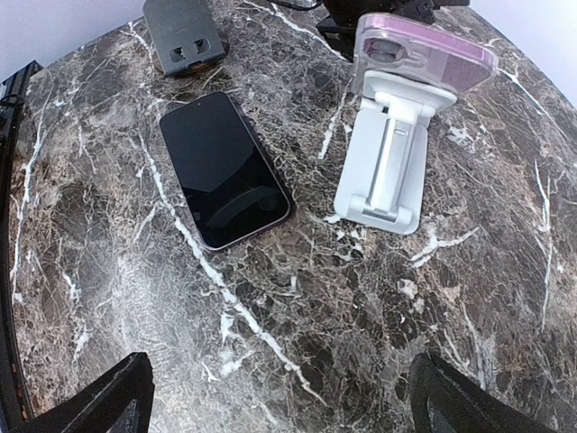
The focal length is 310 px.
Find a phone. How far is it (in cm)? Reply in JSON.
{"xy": [235, 194], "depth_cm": 23.0}
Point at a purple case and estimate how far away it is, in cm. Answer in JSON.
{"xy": [398, 45], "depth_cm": 11.8}
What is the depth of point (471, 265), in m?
0.206
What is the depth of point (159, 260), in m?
0.222
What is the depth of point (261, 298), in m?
0.208
